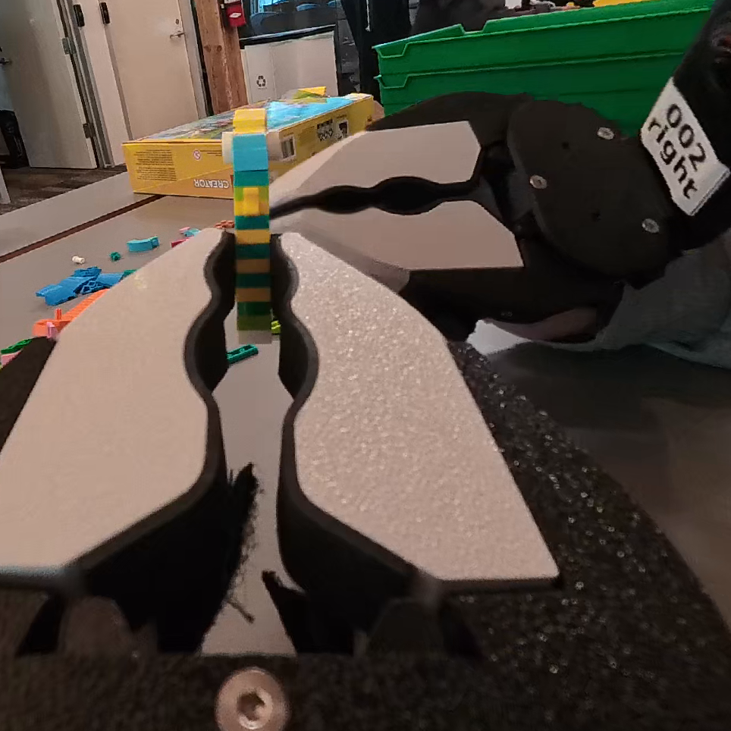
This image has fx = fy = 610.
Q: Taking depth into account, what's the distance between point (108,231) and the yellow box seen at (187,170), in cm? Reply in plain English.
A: approx 11.9 cm
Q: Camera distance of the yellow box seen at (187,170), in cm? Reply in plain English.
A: Roughly 61.5 cm from the viewpoint.
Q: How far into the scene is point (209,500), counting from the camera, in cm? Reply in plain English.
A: Estimated at 7.2 cm.
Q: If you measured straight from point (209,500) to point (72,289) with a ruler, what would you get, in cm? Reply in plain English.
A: Close to 40.1 cm.
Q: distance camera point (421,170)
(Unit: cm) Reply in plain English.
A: Somewhere near 21.3 cm.
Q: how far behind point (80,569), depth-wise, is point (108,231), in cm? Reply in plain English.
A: Estimated 48.7 cm.
